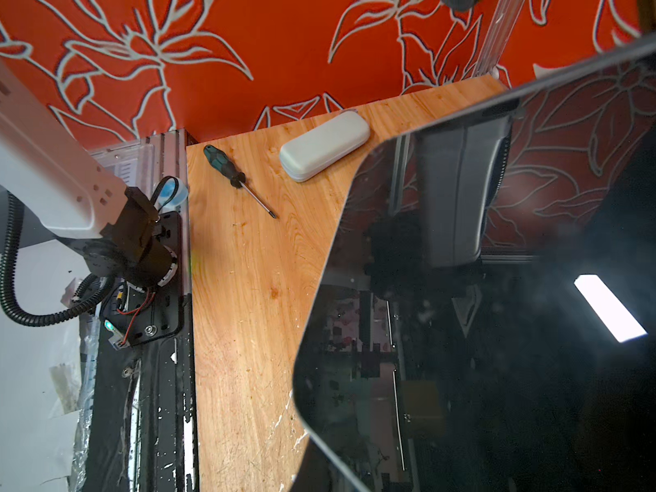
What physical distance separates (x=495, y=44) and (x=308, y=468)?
839 mm

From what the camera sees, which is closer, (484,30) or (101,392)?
(101,392)

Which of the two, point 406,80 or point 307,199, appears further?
point 406,80

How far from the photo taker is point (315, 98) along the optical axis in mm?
632

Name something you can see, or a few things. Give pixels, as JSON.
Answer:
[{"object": "phone", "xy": [509, 298]}]

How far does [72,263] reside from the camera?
452 millimetres

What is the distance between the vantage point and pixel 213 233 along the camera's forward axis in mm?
467

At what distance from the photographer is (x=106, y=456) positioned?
1.073 ft

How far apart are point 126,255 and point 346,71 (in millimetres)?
534

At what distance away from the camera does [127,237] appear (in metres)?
0.31

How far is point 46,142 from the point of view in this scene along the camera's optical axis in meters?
0.22

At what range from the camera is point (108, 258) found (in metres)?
0.32

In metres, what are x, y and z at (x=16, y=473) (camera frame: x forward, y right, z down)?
(0.326, -0.345, 0.236)

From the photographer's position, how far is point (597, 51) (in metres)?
0.45

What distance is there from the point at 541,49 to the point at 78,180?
2.585ft

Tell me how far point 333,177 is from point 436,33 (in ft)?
1.30

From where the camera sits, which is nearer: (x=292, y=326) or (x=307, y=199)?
(x=292, y=326)

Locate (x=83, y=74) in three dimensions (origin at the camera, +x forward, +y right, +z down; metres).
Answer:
(0.482, -0.417, -0.274)
